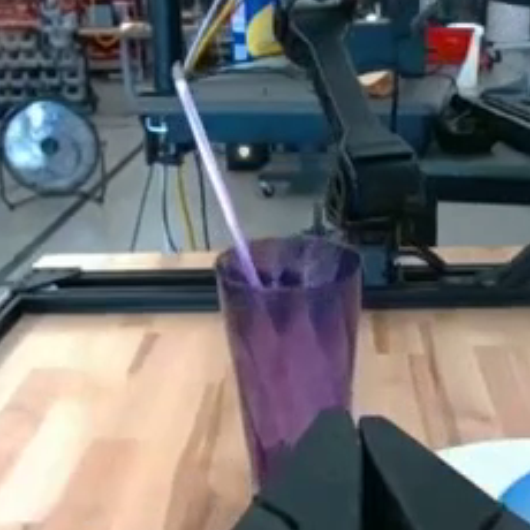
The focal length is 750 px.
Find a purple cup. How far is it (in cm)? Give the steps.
Position in the image: (293, 316)
Opposite edges: (234, 368), (357, 344)
Size in the image = √((357 − 234)² + (368 − 344)²) = 125 px
Real size ≈ 7.4 cm
Depth = focal length × real size / size in the image = 750 × 7.4 / 125 = 44.4 cm
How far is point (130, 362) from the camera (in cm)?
67.0
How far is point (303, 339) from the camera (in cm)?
42.5
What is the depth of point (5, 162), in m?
4.189
